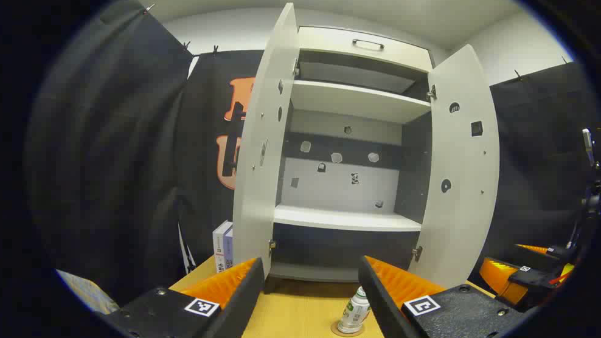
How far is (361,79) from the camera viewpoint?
728mm

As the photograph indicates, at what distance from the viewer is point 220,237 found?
532mm

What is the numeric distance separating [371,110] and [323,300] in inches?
32.00

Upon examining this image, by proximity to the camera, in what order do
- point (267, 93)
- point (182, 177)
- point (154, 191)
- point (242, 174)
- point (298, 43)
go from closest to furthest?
point (242, 174) → point (267, 93) → point (298, 43) → point (154, 191) → point (182, 177)

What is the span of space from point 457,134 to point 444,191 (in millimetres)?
184

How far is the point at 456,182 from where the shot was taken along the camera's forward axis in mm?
380

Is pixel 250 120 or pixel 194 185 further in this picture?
pixel 194 185

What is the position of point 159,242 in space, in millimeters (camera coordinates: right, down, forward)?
(-758, 438, 764)

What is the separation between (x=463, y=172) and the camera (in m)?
0.36

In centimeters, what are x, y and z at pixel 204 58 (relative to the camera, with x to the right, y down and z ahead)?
(-70.4, -88.5, 105.0)

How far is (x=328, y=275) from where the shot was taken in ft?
1.67

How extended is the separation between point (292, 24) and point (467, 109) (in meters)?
0.52

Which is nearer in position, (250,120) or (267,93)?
(250,120)

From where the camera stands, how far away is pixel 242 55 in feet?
3.45

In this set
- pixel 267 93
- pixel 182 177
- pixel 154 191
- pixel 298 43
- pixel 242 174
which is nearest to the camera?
pixel 242 174

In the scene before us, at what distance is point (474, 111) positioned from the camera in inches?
12.39

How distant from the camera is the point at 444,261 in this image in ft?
1.12

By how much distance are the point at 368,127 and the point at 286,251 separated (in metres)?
0.68

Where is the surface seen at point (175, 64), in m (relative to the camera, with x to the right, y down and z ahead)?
(-0.786, -0.726, 0.843)

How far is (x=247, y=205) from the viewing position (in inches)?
12.37

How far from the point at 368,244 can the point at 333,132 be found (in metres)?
0.57

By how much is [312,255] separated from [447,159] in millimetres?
570

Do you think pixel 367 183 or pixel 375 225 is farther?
pixel 367 183
